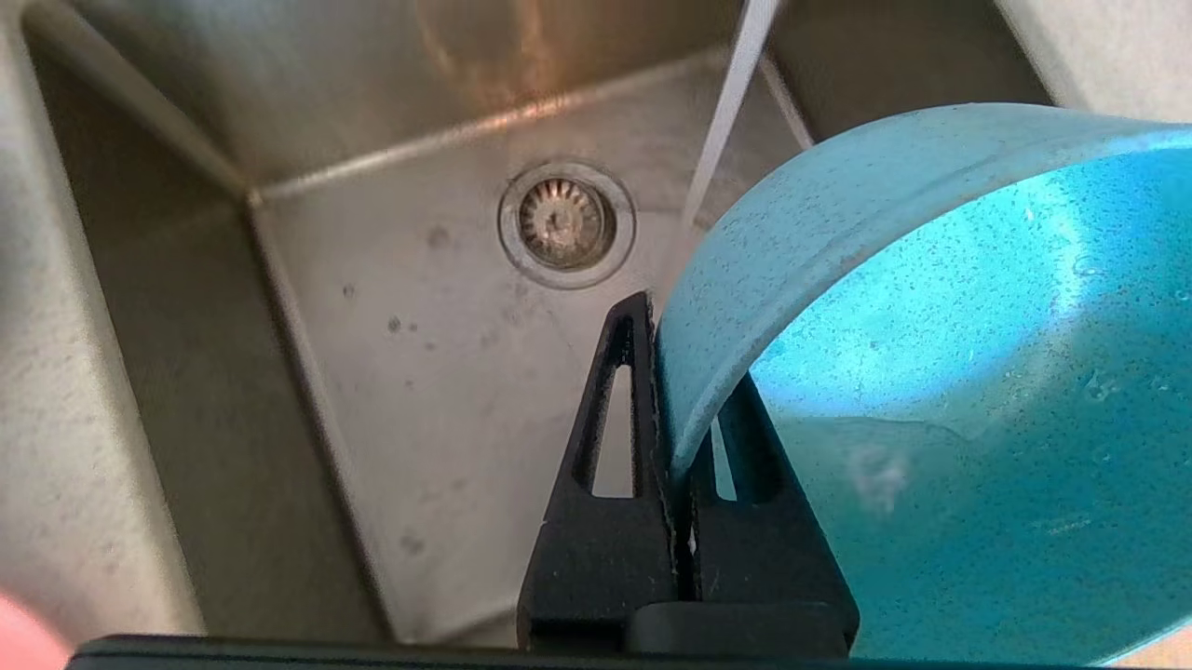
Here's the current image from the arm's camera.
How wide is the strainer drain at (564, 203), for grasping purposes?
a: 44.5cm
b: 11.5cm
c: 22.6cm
b
